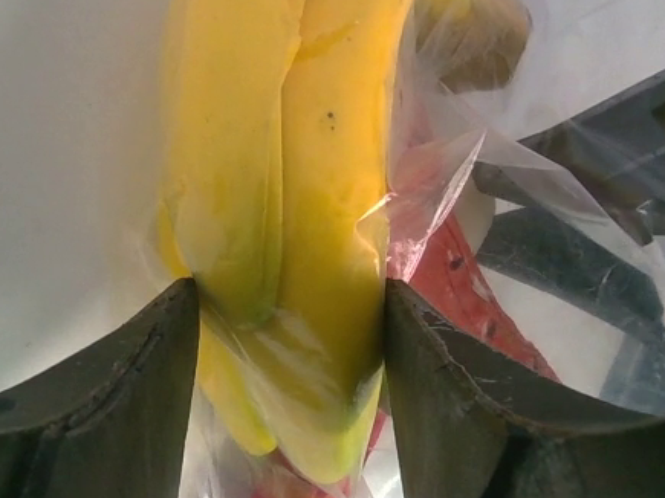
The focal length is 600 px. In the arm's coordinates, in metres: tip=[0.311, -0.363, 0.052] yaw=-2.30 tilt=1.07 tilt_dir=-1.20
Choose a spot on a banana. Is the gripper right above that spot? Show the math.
Banana: at (294, 112)
Spot straight below the gripper: (205, 284)
Offset right in the picture ≈ -0.021 m (measured parallel to the ground, though from here the point appears right of the landing spot)
Offset up in the picture ≈ 0.038 m
Picture right, in the arm's axes = (cos(yaw), sin(yaw)) = (cos(-2.30), sin(-2.30)) = (-0.666, -0.746)
Picture up, in the arm's axes = (-sin(yaw), cos(yaw)) = (0.746, -0.666)
Move = offset right × picture right + offset up × picture up = -0.021 × (-0.666, -0.746) + 0.038 × (0.746, -0.666) = (0.042, -0.010) m
Target = tip + move = (0.311, -0.363) + (0.042, -0.010) = (0.353, -0.373) m
Length of the move = √(0.042² + (-0.010)²) = 0.043 m
Lined up (within 0.02 m)? 0.043 ≥ 0.02, so no
